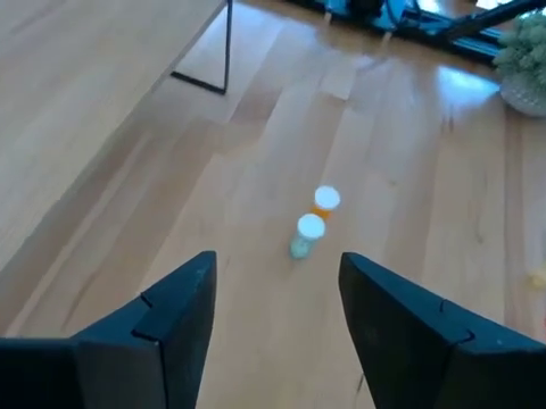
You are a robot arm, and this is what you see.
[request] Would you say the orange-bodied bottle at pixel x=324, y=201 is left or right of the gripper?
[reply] Right.
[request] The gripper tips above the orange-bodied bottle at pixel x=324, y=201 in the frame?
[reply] No.
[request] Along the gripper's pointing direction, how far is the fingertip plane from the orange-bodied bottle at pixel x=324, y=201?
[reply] 0.267 metres.
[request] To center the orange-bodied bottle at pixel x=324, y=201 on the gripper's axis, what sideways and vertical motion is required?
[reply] 0.072 metres to the right; 0.070 metres down.
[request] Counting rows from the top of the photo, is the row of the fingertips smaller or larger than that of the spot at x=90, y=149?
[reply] Larger.
